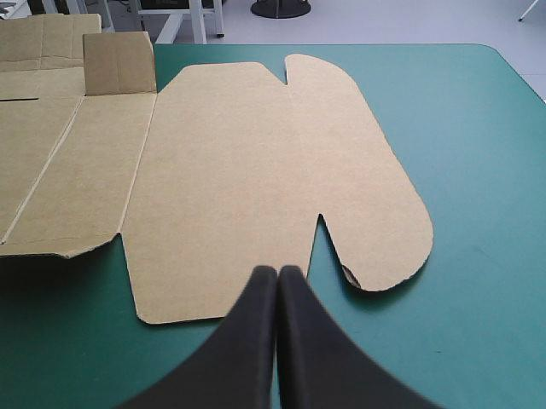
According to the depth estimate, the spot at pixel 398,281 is 325 mm from the camera.
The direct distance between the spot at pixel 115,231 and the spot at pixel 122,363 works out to 119 mm.
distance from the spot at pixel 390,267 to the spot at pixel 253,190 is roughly 148 mm
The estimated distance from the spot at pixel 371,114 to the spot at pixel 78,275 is 366 mm.
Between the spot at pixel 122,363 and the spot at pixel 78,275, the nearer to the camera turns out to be the spot at pixel 122,363.
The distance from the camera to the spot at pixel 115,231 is 361 mm.
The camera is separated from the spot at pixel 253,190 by 412 mm.
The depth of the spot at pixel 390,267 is 335 mm.
